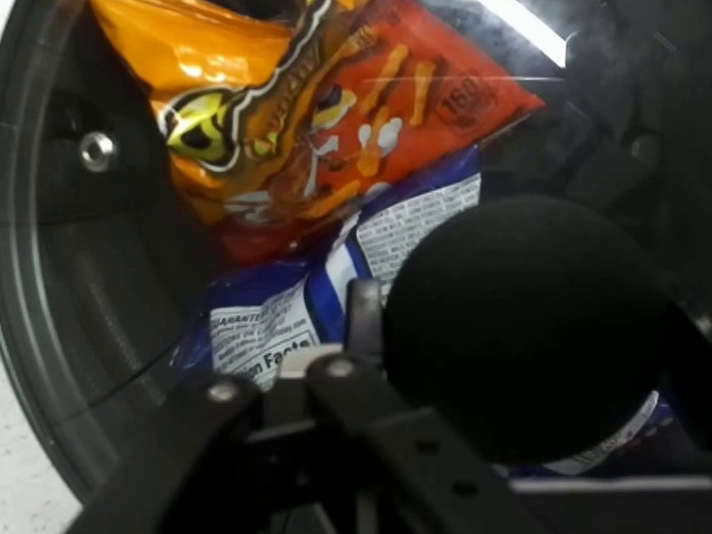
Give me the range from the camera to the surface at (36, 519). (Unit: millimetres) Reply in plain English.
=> From the lens, the surface at (36, 519) is about 316 mm away.
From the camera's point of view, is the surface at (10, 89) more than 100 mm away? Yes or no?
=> Yes
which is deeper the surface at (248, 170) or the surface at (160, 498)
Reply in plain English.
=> For the surface at (248, 170) versus the surface at (160, 498), the deeper object is the surface at (248, 170).
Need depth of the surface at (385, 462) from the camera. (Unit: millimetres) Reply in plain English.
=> Measured from the camera, the surface at (385, 462) is 92 mm away.
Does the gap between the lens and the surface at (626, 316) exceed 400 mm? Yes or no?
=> No
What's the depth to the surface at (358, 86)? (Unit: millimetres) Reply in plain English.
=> From where the picture was taken, the surface at (358, 86) is about 217 mm away.
